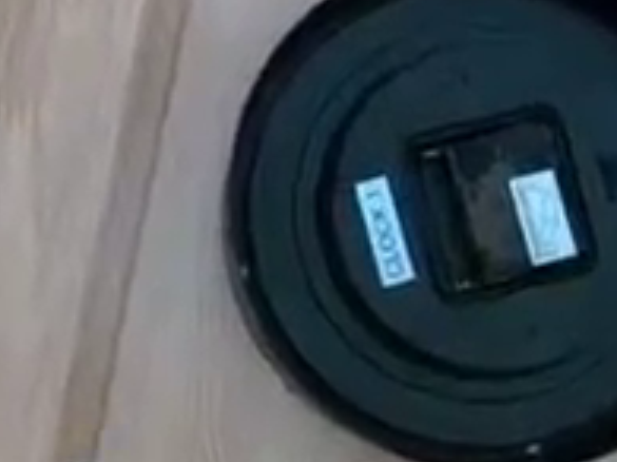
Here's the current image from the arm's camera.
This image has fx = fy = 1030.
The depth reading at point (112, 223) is 415mm.
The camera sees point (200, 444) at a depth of 406mm.
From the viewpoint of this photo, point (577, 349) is 411mm away.
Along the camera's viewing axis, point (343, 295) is 401mm out.
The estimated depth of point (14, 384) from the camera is 395mm.
